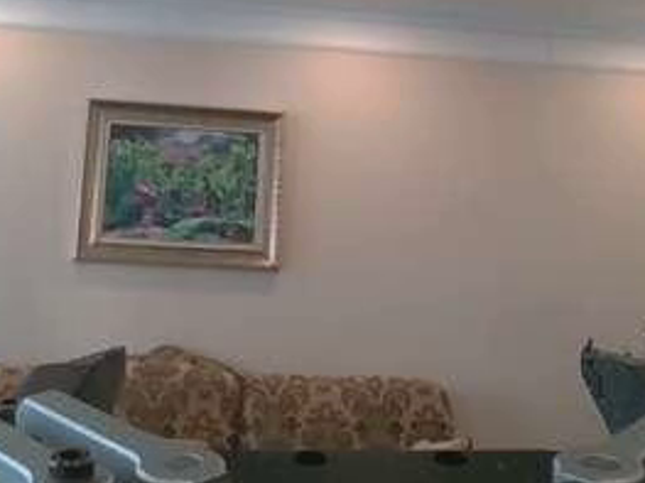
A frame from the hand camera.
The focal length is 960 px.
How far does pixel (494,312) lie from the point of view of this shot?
3.90 m
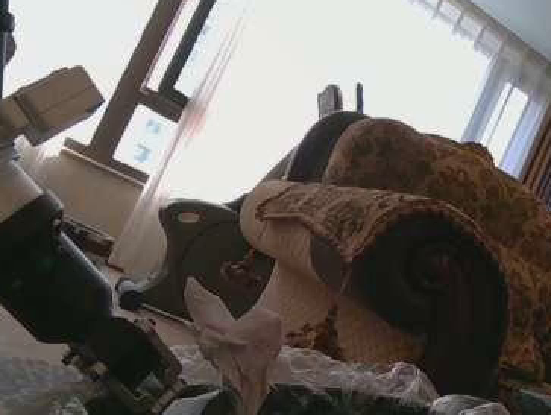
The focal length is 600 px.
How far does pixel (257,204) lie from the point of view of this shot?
1.47 m
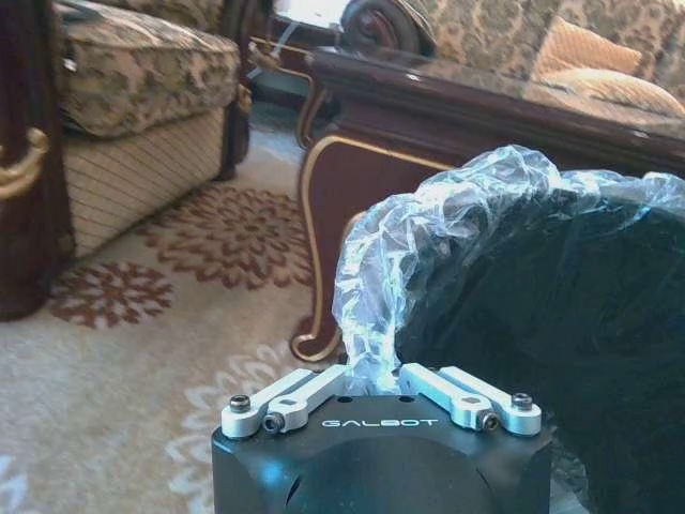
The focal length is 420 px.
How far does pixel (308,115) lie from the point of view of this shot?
1.86 m
